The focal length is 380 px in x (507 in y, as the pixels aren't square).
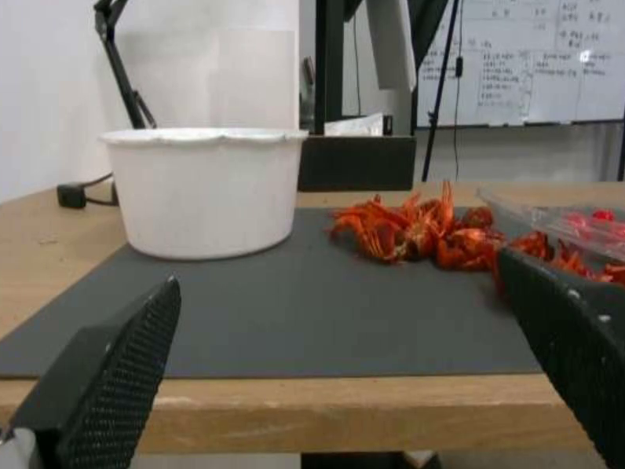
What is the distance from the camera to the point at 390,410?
0.18 meters

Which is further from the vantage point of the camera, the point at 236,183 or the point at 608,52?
the point at 608,52

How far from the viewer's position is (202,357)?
0.712ft

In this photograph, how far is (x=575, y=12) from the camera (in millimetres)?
2531

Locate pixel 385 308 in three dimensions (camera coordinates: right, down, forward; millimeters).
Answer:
(53, 40, 274)

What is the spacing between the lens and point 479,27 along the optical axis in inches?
99.42

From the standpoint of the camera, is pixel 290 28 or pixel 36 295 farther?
pixel 290 28

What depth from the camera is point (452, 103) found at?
8.532ft

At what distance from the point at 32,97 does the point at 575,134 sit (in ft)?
10.81

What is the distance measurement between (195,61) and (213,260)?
52.1 cm

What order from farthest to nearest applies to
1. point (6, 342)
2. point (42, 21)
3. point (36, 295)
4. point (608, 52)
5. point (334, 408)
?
point (608, 52)
point (42, 21)
point (36, 295)
point (6, 342)
point (334, 408)

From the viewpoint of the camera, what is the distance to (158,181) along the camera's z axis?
0.34 meters

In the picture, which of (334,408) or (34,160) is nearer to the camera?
(334,408)

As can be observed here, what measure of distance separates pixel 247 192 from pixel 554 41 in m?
2.91

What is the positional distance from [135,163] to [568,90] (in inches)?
119.51

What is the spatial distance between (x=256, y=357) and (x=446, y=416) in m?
0.10

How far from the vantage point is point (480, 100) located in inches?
102.52

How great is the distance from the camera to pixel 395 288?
30.8 cm

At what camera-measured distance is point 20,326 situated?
0.834ft

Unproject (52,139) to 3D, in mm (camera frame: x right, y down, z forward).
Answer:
(-558, -153, 802)

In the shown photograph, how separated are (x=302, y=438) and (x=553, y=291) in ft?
0.41

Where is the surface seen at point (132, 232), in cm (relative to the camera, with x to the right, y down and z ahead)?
(-18.0, -0.1, 37.6)

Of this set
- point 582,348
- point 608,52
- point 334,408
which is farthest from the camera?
point 608,52
